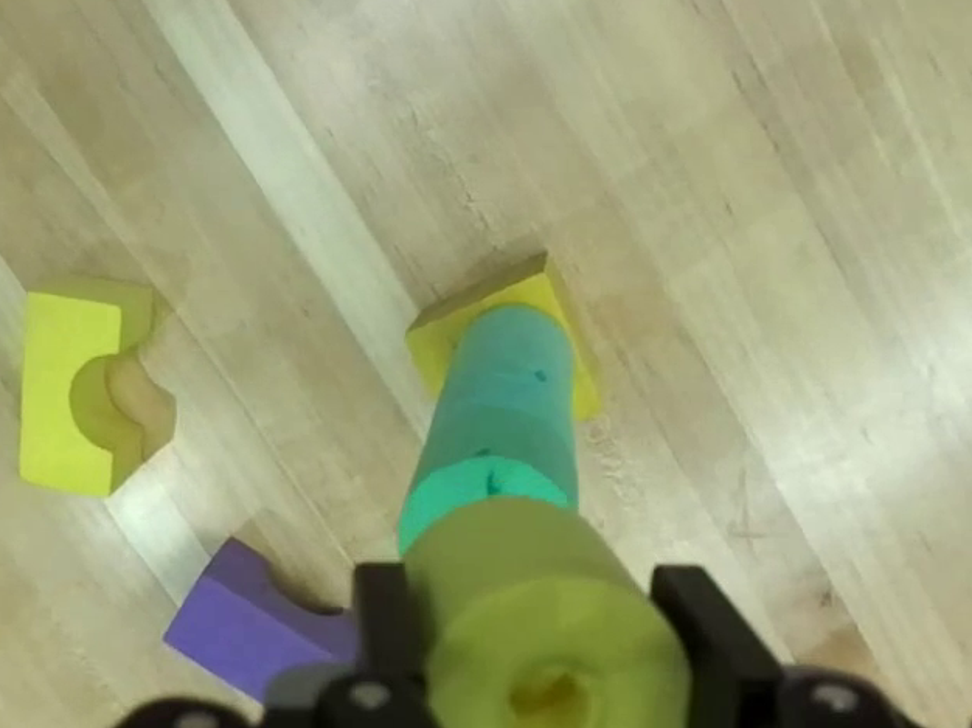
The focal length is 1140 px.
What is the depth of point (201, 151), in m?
0.42
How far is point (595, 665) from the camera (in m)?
0.15
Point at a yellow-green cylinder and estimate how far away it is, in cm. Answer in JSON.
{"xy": [555, 714], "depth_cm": 15.2}
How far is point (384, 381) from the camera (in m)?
0.44
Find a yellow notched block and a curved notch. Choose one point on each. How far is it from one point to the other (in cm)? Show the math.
Yellow notched block: pixel (65, 396), depth ≈ 42.5 cm
Curved notch: pixel (258, 621), depth ≈ 44.2 cm
Gap in the image plane ≈ 11.1 cm
Depth gap = 44.2 − 42.5 = 1.7 cm
Distance = √(gap in the image plane² + depth gap²) = √(11.1² + 1.7²) = 11.2 cm
